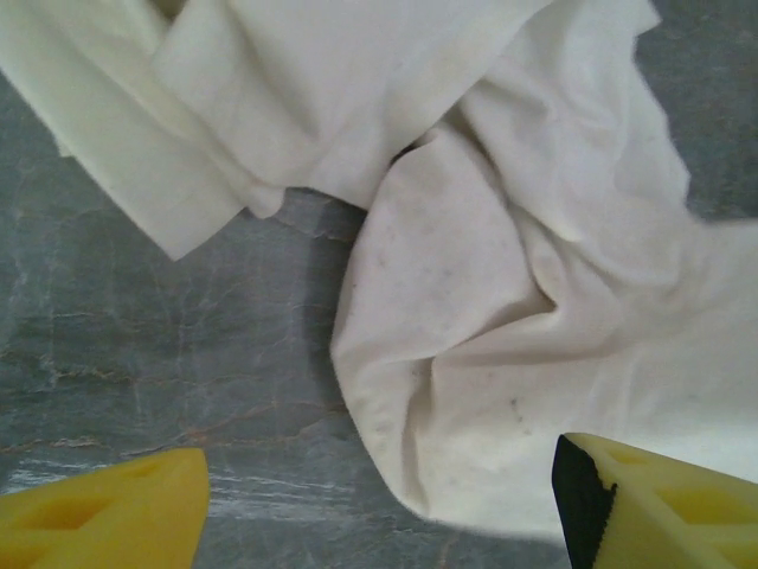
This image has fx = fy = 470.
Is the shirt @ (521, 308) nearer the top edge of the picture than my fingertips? Yes.
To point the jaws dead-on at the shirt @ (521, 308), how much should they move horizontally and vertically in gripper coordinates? 6.7cm right and 3.4cm down.
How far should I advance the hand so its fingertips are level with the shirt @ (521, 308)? Approximately 12.5cm.
